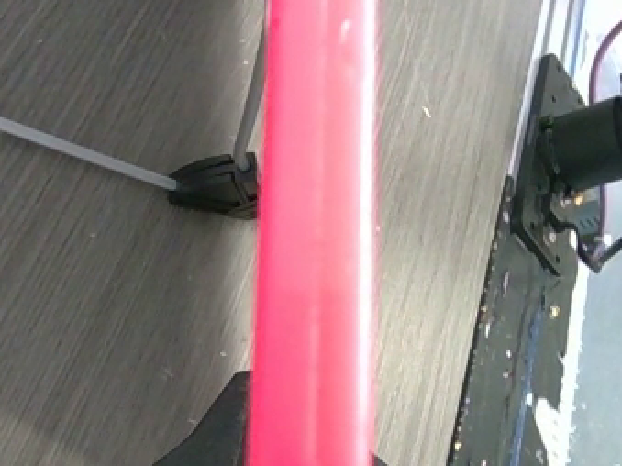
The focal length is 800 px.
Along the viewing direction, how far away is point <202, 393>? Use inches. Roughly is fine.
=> 13 in, roughly.
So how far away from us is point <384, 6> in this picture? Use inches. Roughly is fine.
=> Somewhere near 20 in.
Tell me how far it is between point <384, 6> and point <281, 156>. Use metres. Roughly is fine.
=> approx 0.47 m
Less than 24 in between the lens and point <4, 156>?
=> yes
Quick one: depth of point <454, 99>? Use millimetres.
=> Somewhere near 558 mm.
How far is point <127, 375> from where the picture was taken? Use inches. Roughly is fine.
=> Roughly 12 in.
